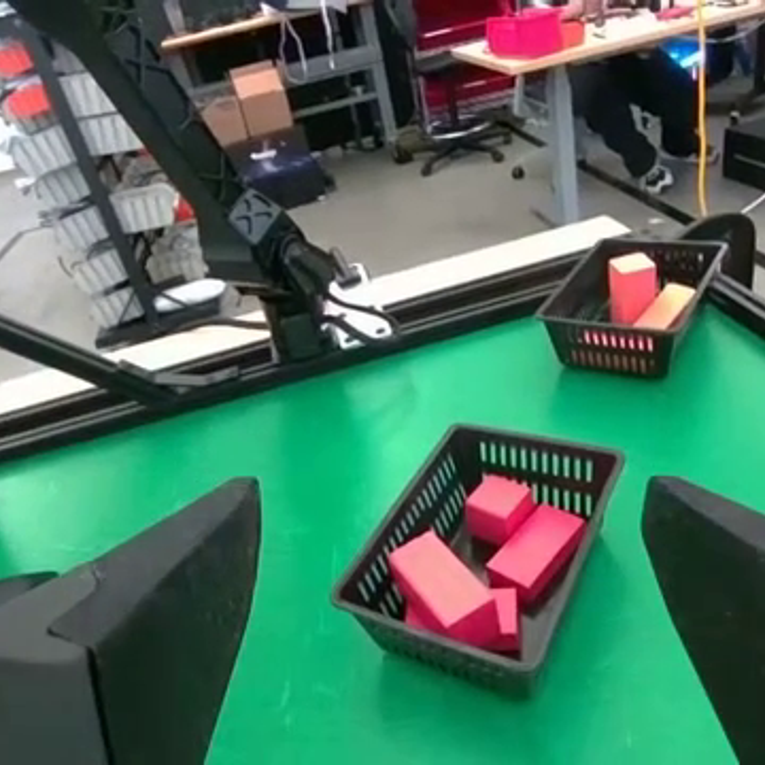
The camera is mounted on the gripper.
Suppose the photo fades out column by column, beginning on the left. Is the small black tray @ [568, 470] gone before the middle of the picture?
=> no
If the camera swivels sideways, in which direction, right or left, does the small black tray @ [568, 470] get centred before it is lost?
=> right
